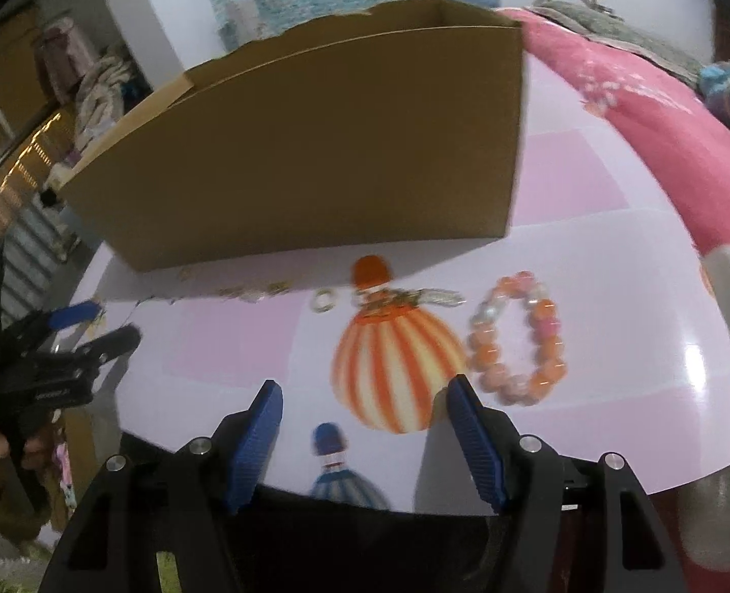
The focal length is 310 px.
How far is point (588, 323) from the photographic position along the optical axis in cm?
11.5

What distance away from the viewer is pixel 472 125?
115 mm

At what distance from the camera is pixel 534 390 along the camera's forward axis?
0.358 feet

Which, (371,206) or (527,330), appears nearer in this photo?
(527,330)

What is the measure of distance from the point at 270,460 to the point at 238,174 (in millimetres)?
147

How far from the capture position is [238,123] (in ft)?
0.400

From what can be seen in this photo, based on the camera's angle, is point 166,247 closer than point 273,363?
No

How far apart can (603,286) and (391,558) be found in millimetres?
155

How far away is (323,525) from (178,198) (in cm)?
19.7

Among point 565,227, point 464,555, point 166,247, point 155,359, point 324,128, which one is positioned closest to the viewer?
point 464,555

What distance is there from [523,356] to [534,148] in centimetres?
16.0

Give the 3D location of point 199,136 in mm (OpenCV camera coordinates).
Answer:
(-84, -82, 127)

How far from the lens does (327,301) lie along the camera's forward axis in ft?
0.544

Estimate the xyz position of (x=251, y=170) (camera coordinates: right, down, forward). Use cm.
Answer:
(-6.0, -6.7, 14.9)

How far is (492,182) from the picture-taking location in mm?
138

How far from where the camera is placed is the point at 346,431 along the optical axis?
127 mm

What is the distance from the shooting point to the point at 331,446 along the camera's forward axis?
12.5 centimetres

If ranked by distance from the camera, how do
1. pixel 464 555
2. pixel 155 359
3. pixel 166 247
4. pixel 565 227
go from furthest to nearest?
pixel 166 247 > pixel 155 359 > pixel 565 227 > pixel 464 555

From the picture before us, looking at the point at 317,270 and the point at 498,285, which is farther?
the point at 317,270

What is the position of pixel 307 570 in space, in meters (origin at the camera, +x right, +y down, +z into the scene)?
(-0.024, 0.116, 0.093)

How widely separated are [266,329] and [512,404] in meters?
0.129

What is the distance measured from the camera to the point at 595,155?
16.1 centimetres

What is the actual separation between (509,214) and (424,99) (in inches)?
3.08
